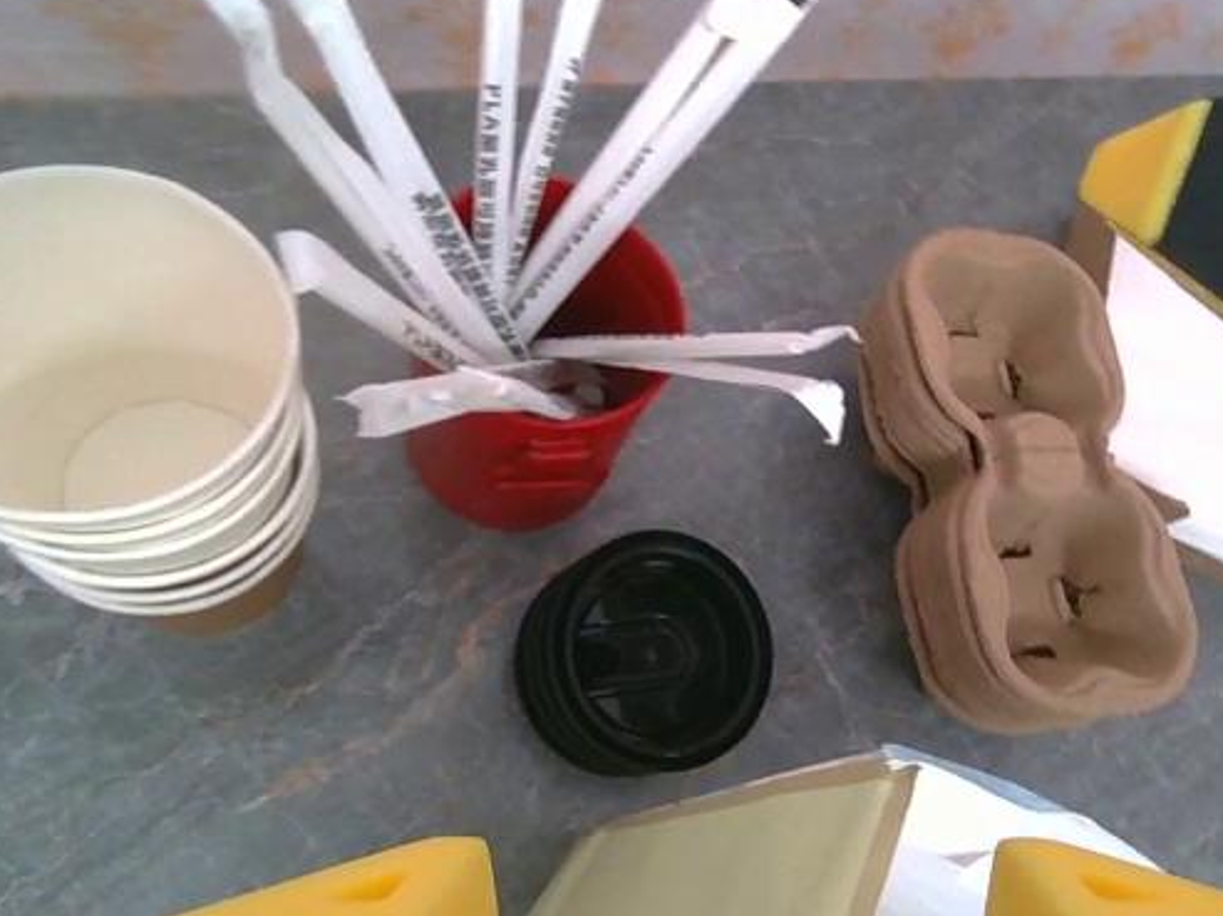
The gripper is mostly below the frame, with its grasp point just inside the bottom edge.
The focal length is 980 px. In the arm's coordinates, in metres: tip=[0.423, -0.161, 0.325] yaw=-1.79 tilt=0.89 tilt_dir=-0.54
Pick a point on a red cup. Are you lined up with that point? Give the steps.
Red cup: at (517, 470)
Spot straight below the gripper: (450, 898)
Offset right in the picture ≈ 0.002 m
Offset up in the picture ≈ 0.142 m
Picture right, in the arm's axes = (cos(yaw), sin(yaw)) = (cos(-1.79), sin(-1.79)) = (-0.217, -0.976)
Picture up, in the arm's axes = (-sin(yaw), cos(yaw)) = (0.976, -0.217)
Move = offset right × picture right + offset up × picture up = 0.002 × (-0.217, -0.976) + 0.142 × (0.976, -0.217) = (0.138, -0.033) m
Target = tip + move = (0.423, -0.161) + (0.138, -0.033) = (0.561, -0.194) m
Length of the move = √(0.138² + (-0.033)²) = 0.142 m
Lined up (within 0.02 m)? 0.142 ≥ 0.02, so no
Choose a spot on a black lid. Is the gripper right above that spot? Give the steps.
Black lid: at (643, 666)
Spot straight below the gripper: (450, 898)
Offset right in the picture ≈ 0.060 m
Offset up in the picture ≈ 0.084 m
Picture right, in the arm's axes = (cos(yaw), sin(yaw)) = (cos(-1.79), sin(-1.79)) = (-0.217, -0.976)
Picture up, in the arm's axes = (-sin(yaw), cos(yaw)) = (0.976, -0.217)
Move = offset right × picture right + offset up × picture up = 0.060 × (-0.217, -0.976) + 0.084 × (0.976, -0.217) = (0.069, -0.077) m
Target = tip + move = (0.423, -0.161) + (0.069, -0.077) = (0.492, -0.238) m
Length of the move = √(0.069² + (-0.077)²) = 0.103 m
Lined up (within 0.02 m)? 0.103 ≥ 0.02, so no
